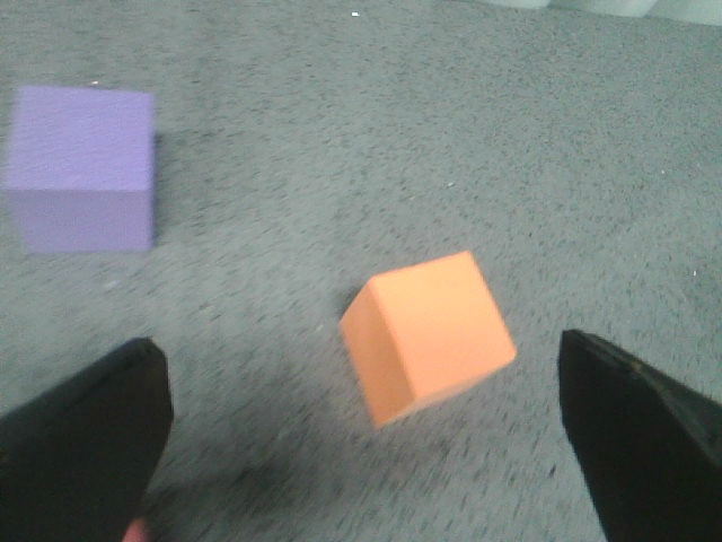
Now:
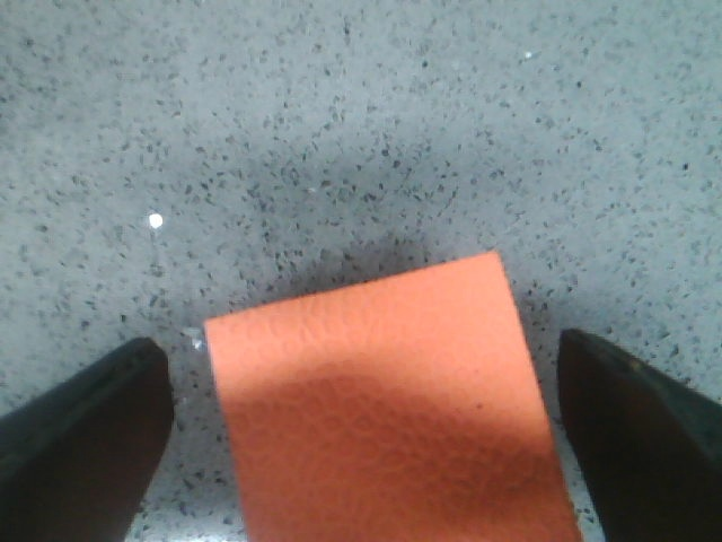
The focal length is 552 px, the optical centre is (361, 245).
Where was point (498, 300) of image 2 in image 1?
[465, 264]
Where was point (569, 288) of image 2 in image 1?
hidden
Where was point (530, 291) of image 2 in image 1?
hidden
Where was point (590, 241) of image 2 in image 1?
[487, 267]
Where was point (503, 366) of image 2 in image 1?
[472, 286]
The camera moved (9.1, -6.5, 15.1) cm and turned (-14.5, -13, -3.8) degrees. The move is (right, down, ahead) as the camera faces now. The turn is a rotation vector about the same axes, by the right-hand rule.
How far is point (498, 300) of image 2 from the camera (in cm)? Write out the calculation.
In image 1: (465, 264)
Lens distortion: small
Without the rotation = (465, 264) rotated by (14.5, 13, 3.8) degrees = (611, 130)
Shift in y = 130 - 300 = -170 px
Pixels from centre = 130 - 245 = -115 px
Depth = (focal length * move down - pixels from centre * move ahead) / shift = (552 * (-6.5) - (-115) * 15.1) / (-170) = (-3588 - (-1736.5)) / (-170) = -1851.5 / (-170) = 10.9 cm
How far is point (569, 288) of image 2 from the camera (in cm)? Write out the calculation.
In image 1: hidden, so can't triangulate
Depth by eye ≈ 17.5 cm
